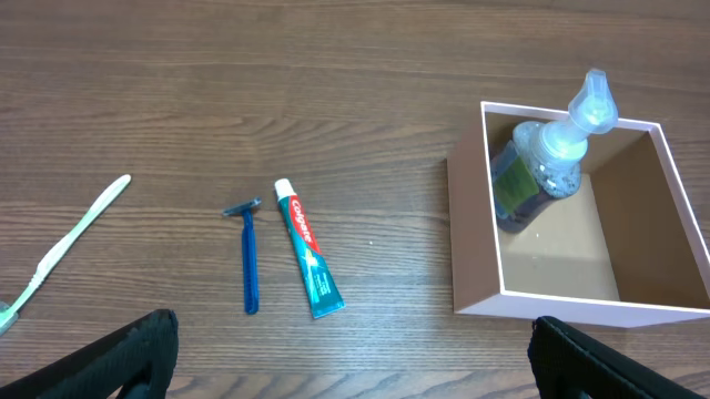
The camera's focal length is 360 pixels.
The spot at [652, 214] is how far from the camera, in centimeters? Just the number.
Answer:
35.1
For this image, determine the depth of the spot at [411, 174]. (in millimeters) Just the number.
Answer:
424
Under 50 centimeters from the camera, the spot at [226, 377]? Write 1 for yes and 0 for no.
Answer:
1
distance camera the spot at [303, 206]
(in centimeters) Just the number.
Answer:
39.3
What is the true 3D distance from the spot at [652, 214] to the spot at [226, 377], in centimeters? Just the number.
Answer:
43.2
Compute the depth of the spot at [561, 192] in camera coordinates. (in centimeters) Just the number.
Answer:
31.8
